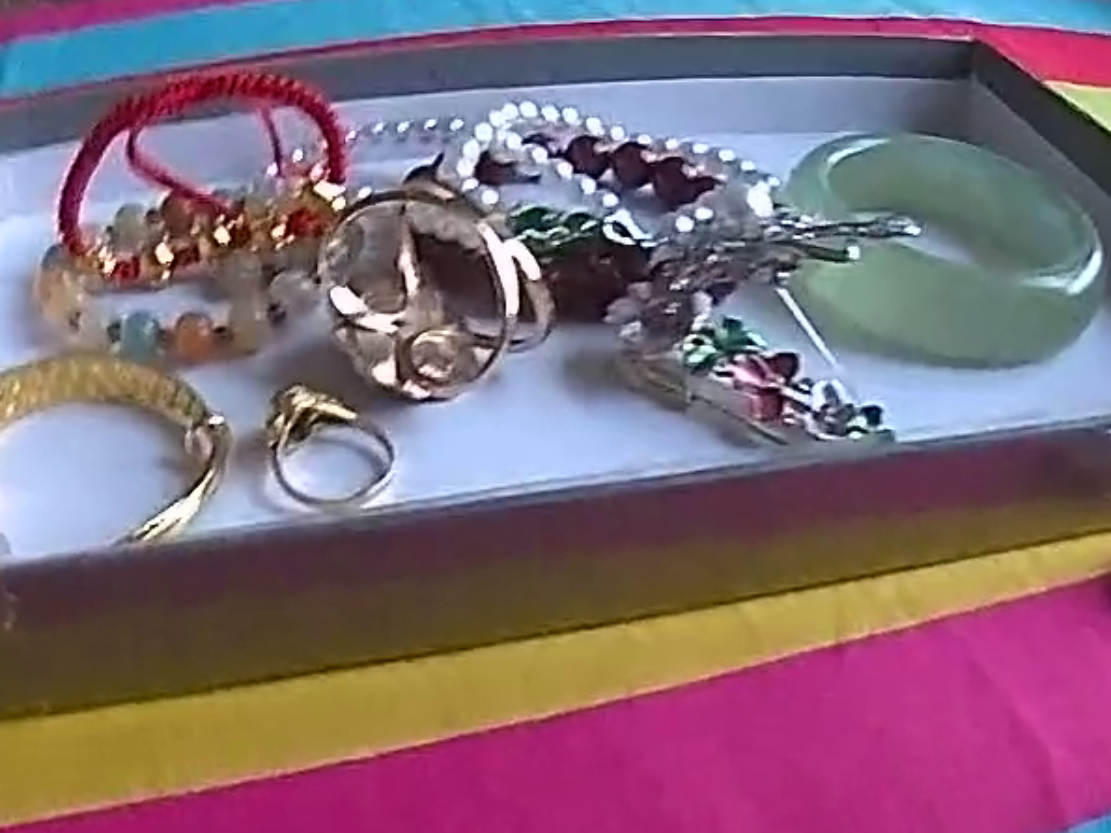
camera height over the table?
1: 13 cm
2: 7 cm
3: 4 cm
1: 13 cm
